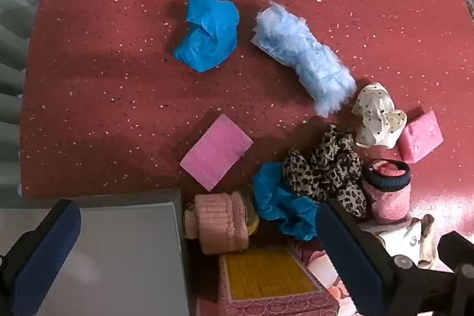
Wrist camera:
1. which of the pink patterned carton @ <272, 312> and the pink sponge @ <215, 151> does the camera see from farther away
The pink sponge, I'd say.
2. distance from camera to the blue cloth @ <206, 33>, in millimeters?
The blue cloth @ <206, 33> sits about 257 mm away.
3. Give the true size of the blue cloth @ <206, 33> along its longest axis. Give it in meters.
It's about 0.074 m long.
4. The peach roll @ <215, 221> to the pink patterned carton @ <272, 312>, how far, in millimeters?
Roughly 112 mm in a straight line.
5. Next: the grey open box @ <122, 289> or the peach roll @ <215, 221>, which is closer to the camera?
The grey open box is nearer the lens.
